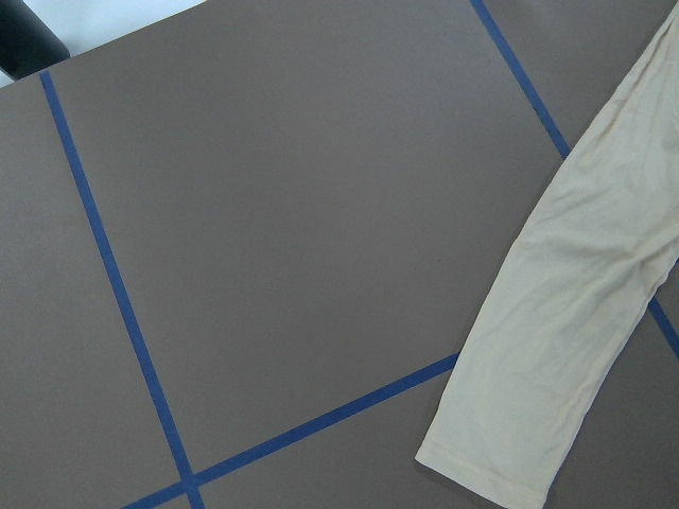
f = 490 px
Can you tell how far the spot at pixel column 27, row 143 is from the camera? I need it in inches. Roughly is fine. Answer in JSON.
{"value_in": 18}
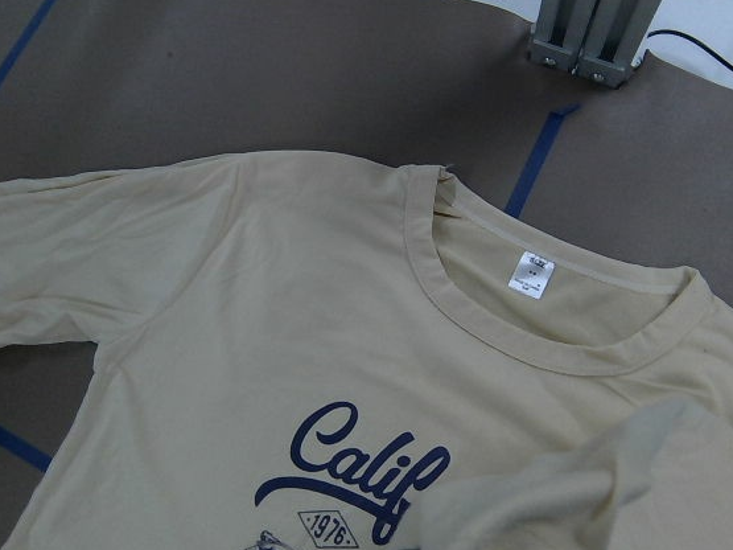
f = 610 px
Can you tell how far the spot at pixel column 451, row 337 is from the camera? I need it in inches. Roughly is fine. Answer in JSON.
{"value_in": 15}
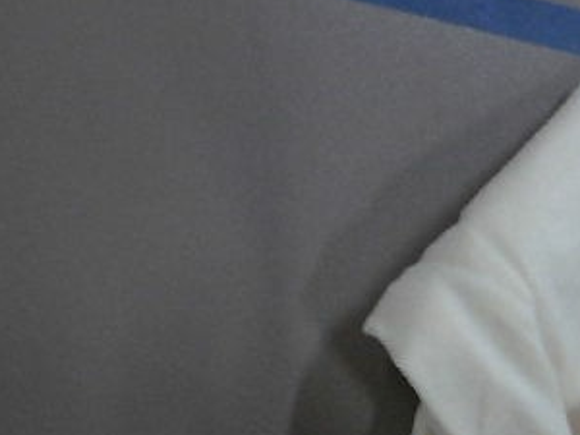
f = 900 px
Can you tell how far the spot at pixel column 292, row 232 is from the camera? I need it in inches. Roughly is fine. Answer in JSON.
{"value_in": 7}
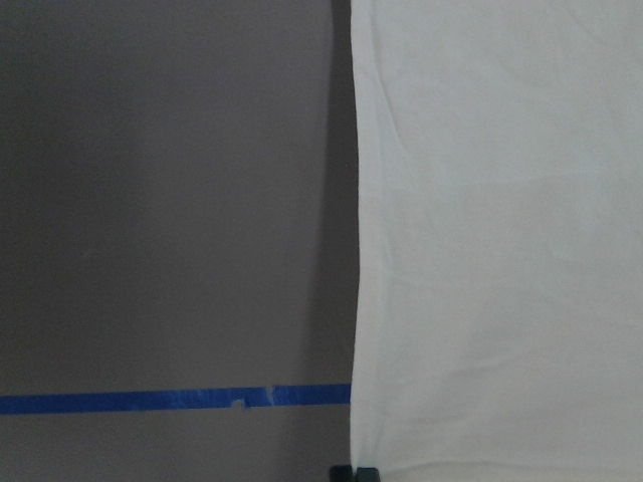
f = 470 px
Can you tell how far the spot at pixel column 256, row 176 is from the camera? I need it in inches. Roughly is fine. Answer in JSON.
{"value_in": 9}
